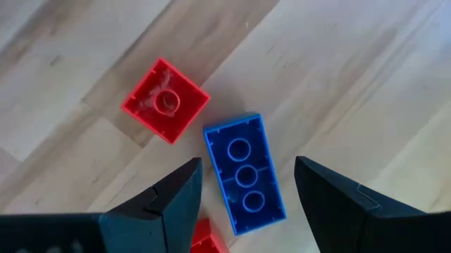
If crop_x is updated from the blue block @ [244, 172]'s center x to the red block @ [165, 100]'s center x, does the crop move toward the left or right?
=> Left.
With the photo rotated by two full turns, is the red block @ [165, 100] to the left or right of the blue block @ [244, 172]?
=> Left.
